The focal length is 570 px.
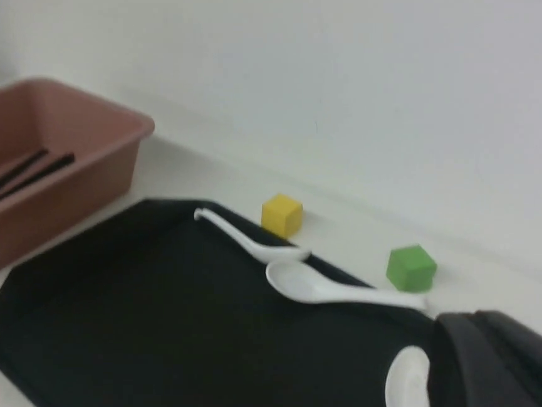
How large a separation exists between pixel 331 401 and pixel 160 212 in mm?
300

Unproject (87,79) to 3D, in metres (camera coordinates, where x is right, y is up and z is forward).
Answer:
(-0.297, 0.201, 0.915)

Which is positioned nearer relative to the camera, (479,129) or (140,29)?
(479,129)

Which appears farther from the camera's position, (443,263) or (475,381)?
(443,263)

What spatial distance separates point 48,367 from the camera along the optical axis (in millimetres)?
486

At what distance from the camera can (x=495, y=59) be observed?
1.866ft

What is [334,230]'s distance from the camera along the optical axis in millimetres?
688

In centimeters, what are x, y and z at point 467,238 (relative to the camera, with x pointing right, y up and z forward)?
(23.1, -4.2, 68.0)

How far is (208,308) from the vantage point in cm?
55.8

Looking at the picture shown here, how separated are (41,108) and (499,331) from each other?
778mm

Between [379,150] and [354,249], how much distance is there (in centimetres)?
12.4

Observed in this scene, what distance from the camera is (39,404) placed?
45.4 cm

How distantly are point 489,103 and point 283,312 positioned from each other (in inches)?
11.70

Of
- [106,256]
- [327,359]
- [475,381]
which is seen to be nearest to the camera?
[475,381]

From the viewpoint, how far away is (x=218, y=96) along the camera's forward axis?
0.781m

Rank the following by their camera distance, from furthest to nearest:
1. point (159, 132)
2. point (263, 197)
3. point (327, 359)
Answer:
point (159, 132) > point (263, 197) > point (327, 359)

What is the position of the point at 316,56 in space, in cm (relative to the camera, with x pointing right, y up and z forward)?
(5.2, 17.1, 67.1)

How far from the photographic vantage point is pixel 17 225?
56.5 cm

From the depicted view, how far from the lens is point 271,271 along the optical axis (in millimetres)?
566

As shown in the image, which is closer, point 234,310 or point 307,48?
point 234,310

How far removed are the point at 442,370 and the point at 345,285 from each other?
484 mm

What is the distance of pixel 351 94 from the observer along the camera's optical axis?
0.671 m

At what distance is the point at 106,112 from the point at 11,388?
37.1 centimetres
